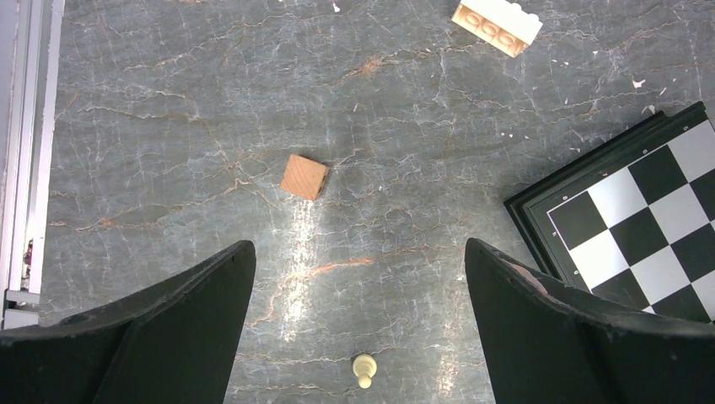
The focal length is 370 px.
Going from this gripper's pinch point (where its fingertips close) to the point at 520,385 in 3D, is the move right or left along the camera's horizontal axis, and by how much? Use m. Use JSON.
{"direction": "right", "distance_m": 0.044}

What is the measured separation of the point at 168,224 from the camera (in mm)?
320

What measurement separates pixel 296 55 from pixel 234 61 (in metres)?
0.053

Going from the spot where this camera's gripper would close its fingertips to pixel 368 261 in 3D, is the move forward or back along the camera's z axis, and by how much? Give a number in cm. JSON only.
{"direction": "forward", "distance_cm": 17.2}

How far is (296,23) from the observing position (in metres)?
0.309

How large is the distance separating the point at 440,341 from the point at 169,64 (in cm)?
33.9

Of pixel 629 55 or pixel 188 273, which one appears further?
pixel 629 55

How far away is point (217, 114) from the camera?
314 millimetres

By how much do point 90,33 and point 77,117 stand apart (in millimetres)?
73

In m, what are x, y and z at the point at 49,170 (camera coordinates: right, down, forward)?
(-0.276, -0.029, 0.317)

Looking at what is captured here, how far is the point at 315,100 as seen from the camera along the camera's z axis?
1.027 ft

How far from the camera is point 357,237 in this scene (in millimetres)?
320

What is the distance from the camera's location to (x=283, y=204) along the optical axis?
319mm

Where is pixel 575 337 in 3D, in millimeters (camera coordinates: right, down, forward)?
(42, 27, 72)

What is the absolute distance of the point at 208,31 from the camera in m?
0.309

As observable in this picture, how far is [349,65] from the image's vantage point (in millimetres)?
311

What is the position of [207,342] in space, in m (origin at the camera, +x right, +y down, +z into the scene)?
(-0.044, 0.040, 0.103)

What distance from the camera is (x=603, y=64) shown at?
31.1 centimetres

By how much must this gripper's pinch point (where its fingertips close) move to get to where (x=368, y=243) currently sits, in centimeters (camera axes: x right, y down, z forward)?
(0.6, 1.7, 17.1)

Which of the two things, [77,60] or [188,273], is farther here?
[77,60]

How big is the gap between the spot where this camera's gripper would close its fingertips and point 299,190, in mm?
151

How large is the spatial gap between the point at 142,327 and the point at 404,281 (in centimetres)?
26.7

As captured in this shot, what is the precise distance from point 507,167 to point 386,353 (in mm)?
197

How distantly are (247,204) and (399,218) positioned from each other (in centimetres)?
13.3
